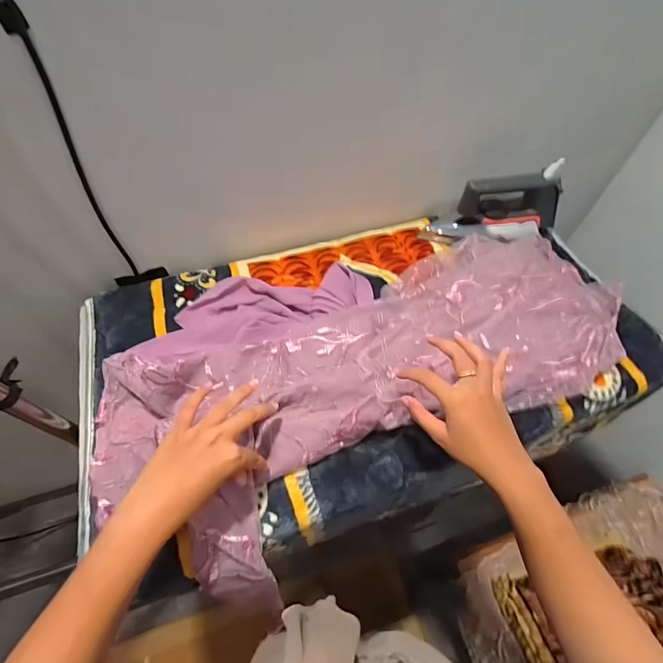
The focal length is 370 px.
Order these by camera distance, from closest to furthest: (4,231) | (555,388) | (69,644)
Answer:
(69,644)
(555,388)
(4,231)

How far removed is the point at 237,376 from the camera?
45.7 cm

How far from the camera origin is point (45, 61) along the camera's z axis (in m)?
0.355

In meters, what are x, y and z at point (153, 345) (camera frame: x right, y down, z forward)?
(-0.237, 0.019, 0.486)

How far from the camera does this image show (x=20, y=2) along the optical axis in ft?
1.061

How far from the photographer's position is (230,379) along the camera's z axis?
45.2 cm

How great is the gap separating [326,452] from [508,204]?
0.540 metres

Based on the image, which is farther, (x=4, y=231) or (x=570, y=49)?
(x=570, y=49)

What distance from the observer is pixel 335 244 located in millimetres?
632

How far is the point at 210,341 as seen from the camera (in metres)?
0.493

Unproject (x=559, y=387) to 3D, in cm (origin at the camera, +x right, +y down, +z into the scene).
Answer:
(29.0, 7.1, 46.3)

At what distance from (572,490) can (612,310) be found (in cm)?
99.8

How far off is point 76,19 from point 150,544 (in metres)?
0.492

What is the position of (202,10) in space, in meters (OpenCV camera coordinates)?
(-0.155, -0.385, 0.438)

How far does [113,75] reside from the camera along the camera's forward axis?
1.327 feet

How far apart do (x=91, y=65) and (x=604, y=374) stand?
729mm

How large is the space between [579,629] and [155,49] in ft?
2.299

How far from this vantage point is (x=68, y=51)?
36.4cm

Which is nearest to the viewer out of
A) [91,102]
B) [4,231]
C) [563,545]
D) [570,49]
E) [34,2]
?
[563,545]

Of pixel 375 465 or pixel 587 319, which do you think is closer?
pixel 375 465

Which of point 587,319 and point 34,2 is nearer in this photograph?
point 34,2

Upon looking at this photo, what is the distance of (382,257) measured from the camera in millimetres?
623

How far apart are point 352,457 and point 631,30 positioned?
80.4cm
